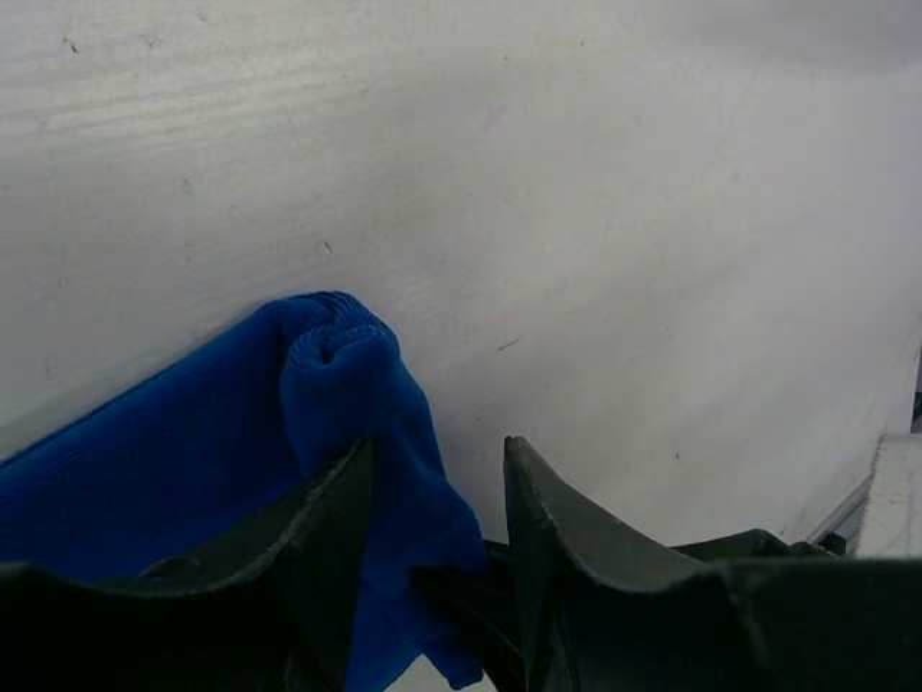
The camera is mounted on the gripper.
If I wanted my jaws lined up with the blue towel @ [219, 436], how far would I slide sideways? Left by 2.5 inches.
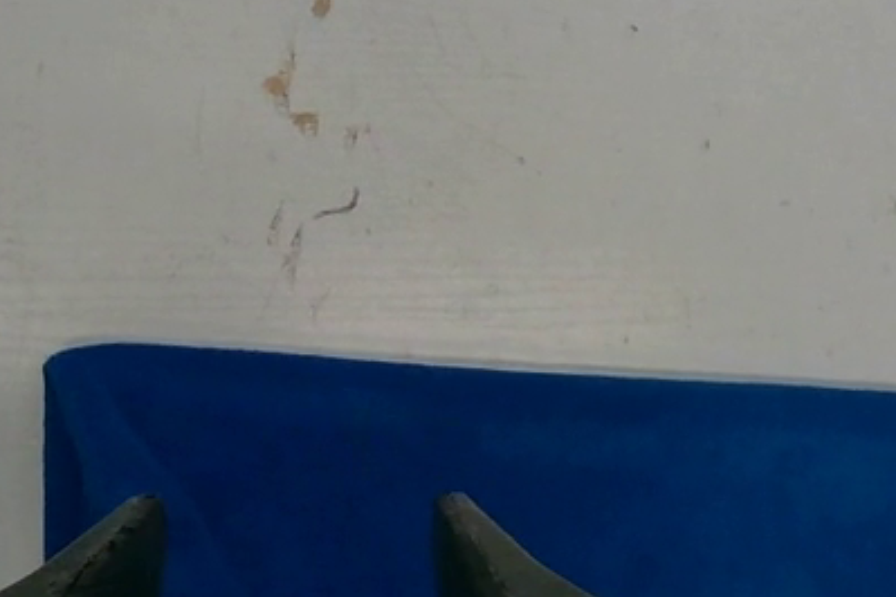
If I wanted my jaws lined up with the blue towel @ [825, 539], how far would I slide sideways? Right by 6.6 inches.
